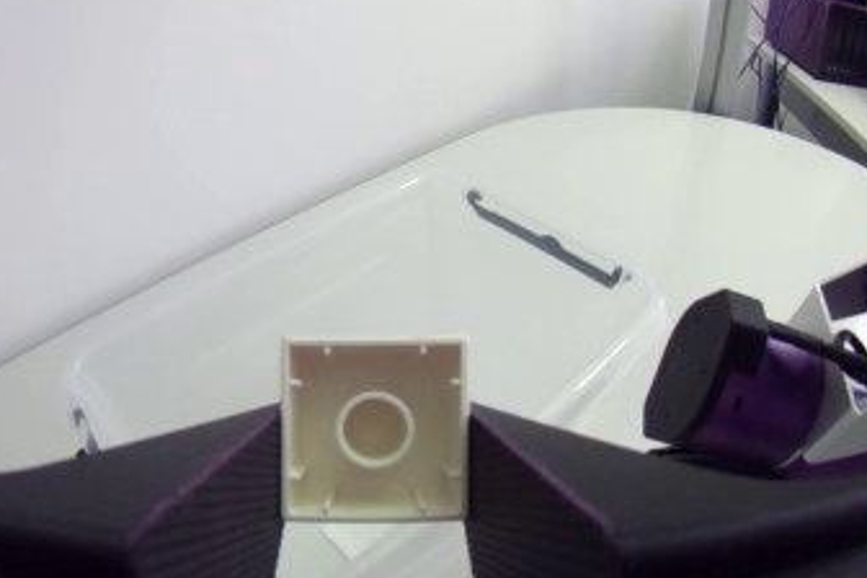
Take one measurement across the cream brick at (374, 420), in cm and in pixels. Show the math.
Actual size ≈ 3.2 cm
Edge pixels: (374, 341), (374, 522)
Apparent size = 522 - 341 = 181 px
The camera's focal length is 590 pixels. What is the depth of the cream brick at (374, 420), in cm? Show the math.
Depth = focal length × actual size / apparent size = 590 × 3.2 / 181 = 10.4 cm
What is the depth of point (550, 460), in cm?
6.6
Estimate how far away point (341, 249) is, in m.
0.36
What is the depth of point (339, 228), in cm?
35.7
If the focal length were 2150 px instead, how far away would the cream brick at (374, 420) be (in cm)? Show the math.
Depth = focal length × actual size / apparent size = 2150 × 3.2 / 181 = 38.0 cm
